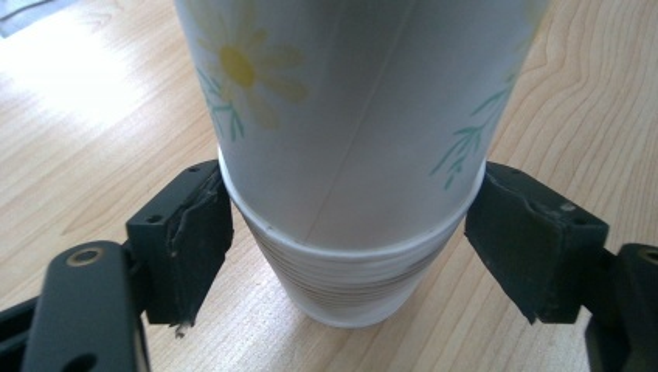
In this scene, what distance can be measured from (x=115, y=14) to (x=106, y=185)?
0.186 metres

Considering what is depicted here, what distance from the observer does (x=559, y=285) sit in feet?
0.235

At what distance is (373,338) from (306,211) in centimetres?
12.1

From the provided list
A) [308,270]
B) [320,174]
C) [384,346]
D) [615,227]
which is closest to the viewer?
[320,174]

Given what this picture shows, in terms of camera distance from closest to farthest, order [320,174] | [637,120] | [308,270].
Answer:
[320,174] < [308,270] < [637,120]

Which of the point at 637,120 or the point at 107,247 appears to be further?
the point at 637,120

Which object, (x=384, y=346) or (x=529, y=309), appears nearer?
(x=529, y=309)

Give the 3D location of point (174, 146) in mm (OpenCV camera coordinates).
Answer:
(-100, -26, 218)

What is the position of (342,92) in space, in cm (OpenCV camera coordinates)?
(0.1, -1.1, 3.8)

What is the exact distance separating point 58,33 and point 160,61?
108mm

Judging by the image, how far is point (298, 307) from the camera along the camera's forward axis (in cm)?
15.8

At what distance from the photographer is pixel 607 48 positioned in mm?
251

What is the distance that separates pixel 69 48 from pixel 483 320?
14.02 inches

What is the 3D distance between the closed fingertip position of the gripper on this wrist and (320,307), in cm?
4.6

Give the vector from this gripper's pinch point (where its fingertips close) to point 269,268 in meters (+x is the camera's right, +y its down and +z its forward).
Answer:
(-0.041, 0.041, 0.063)

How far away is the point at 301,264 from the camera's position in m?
0.073

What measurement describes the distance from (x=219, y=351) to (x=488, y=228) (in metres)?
0.131

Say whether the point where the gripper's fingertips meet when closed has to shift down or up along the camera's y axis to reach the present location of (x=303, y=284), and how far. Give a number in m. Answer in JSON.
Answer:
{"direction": "down", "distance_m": 0.023}

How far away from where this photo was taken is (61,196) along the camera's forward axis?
202 millimetres

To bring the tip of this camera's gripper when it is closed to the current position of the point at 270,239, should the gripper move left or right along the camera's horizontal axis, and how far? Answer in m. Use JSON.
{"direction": "left", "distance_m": 0.022}

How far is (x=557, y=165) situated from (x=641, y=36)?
0.510 ft

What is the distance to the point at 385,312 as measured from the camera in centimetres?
14.1

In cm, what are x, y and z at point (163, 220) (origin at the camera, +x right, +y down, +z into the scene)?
(-3.5, 0.7, 7.0)

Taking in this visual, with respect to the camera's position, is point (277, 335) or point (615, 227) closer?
point (277, 335)

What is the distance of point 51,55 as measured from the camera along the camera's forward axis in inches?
10.69

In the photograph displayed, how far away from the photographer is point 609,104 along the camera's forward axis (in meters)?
0.223

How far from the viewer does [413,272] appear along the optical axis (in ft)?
0.267
